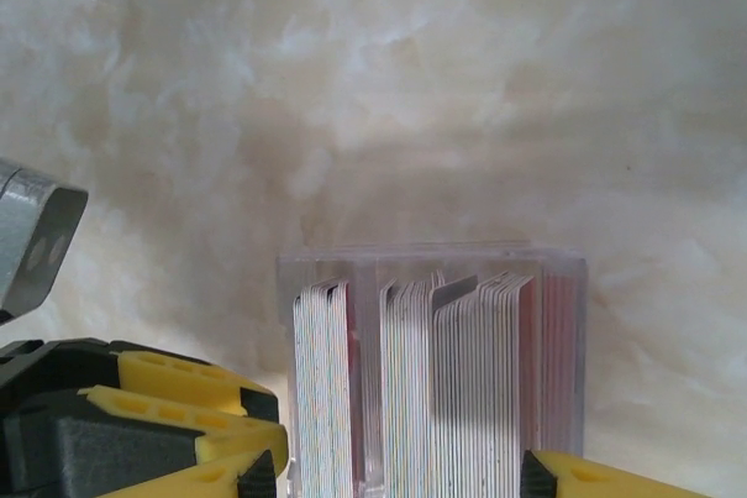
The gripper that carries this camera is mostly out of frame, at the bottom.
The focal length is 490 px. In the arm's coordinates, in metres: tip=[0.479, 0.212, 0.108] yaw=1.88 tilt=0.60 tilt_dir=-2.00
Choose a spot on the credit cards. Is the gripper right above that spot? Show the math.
Credit cards: at (462, 408)
Going straight down, the gripper lands at: (443, 435)
Gap right in the image ≈ 0.005 m
Gap up in the image ≈ 0.007 m
Image right, in the arm's axes = (cos(yaw), sin(yaw)) = (cos(1.88), sin(1.88)) = (-0.304, 0.953)
Image up, in the arm's axes = (-sin(yaw), cos(yaw)) = (-0.953, -0.304)
Move = gap right × image right + gap up × image up = 0.005 × (-0.304, 0.953) + 0.007 × (-0.953, -0.304) = (-0.008, 0.003) m
Target = tip + move = (0.479, 0.212) + (-0.008, 0.003) = (0.471, 0.215) m
Length of the move = √((-0.008)² + 0.003²) = 0.009 m
Lined up (within 0.02 m)? 0.009 < 0.02, so yes
